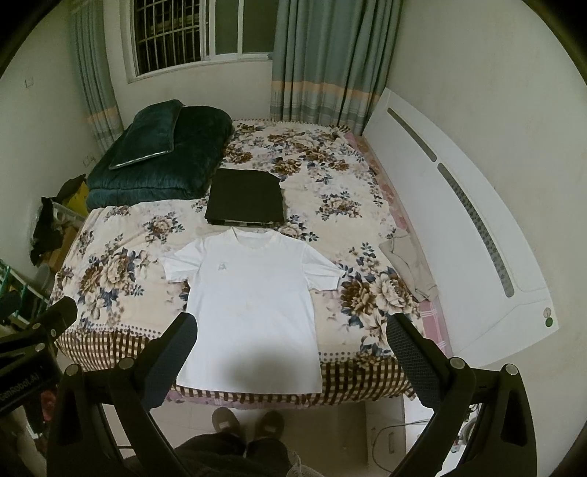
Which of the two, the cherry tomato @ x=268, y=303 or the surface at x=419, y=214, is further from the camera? can't see any cherry tomato
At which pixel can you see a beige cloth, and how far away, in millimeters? x=409, y=264, 882mm
